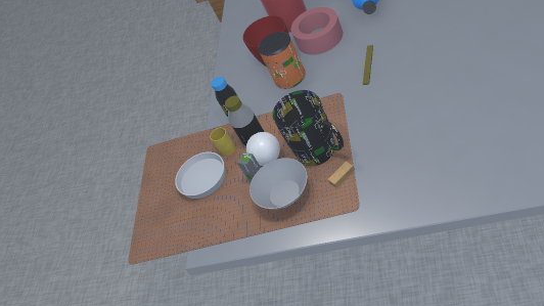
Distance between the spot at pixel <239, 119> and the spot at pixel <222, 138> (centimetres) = 7
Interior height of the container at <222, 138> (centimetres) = 5
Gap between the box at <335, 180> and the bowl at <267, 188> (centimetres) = 4
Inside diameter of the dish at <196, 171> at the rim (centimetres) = 10
